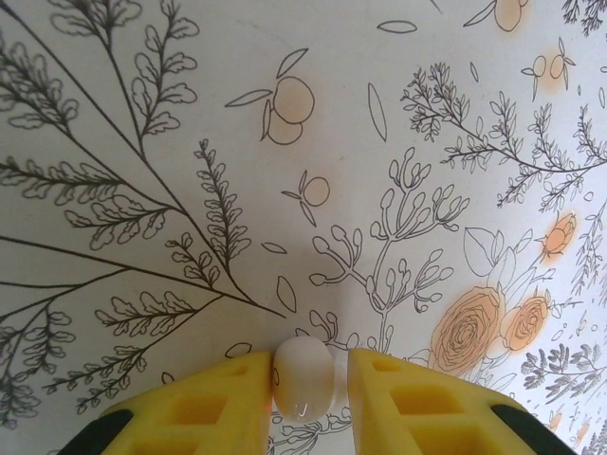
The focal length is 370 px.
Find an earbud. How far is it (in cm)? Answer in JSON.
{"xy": [303, 380], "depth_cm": 8.8}
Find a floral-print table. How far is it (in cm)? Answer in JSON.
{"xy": [191, 142], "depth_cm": 6.8}
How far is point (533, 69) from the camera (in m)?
0.107
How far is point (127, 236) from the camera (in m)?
0.067
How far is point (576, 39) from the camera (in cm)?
11.2
